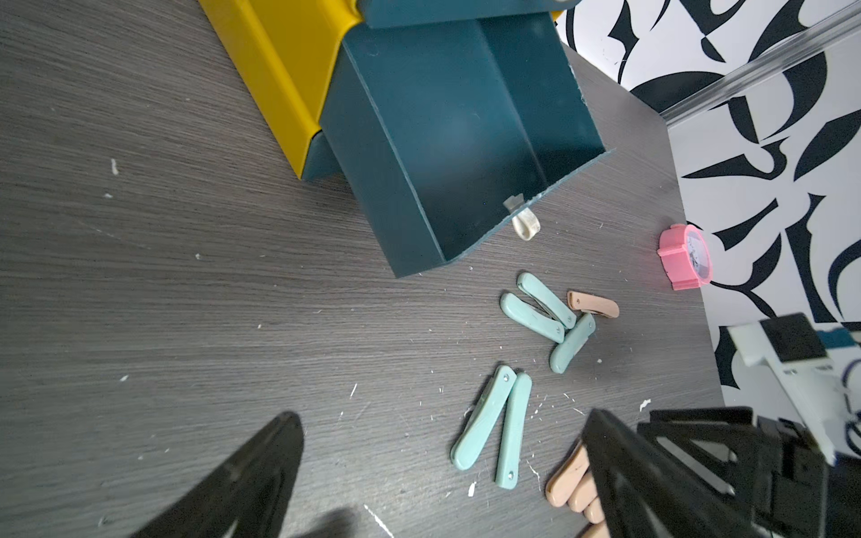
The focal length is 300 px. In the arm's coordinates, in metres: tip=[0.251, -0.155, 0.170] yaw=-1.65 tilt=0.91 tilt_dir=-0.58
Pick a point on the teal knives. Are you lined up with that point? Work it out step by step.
Teal knives: pixel (513, 427)
Where the gripper would land if lowered vertically: (327, 388)
Gap right in the image ≈ 0.175 m
Gap up in the image ≈ -0.040 m
Image right, in the arm's axes = (cos(yaw), sin(yaw)) = (cos(-1.65), sin(-1.65)) = (-0.079, -0.997)
Image up, in the arm's axes = (-sin(yaw), cos(yaw)) = (0.997, -0.079)
Move = gap right × image right + gap up × image up = 0.175 × (-0.079, -0.997) + (-0.040) × (0.997, -0.079) = (-0.054, -0.171) m
Target = tip + move = (0.251, -0.155) + (-0.054, -0.171) = (0.197, -0.326) m
Distance to move = √((-0.054)² + (-0.171)²) = 0.179 m
Lined up (within 0.02 m)? 0.179 ≥ 0.02, so no
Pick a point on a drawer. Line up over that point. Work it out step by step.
Drawer: pixel (386, 204)
Where the gripper would land if lowered vertically: (327, 388)
Gap right in the image ≈ -0.003 m
Gap up in the image ≈ 0.092 m
Image right, in the arm's axes = (cos(yaw), sin(yaw)) = (cos(-1.65), sin(-1.65)) = (-0.079, -0.997)
Image up, in the arm's axes = (-sin(yaw), cos(yaw)) = (0.997, -0.079)
Move = gap right × image right + gap up × image up = -0.003 × (-0.079, -0.997) + 0.092 × (0.997, -0.079) = (0.092, -0.004) m
Target = tip + move = (0.251, -0.155) + (0.092, -0.004) = (0.343, -0.159) m
Distance to move = √(0.092² + (-0.004)²) = 0.092 m
Lined up before the move (within 0.02 m)? 0.092 ≥ 0.02, so no
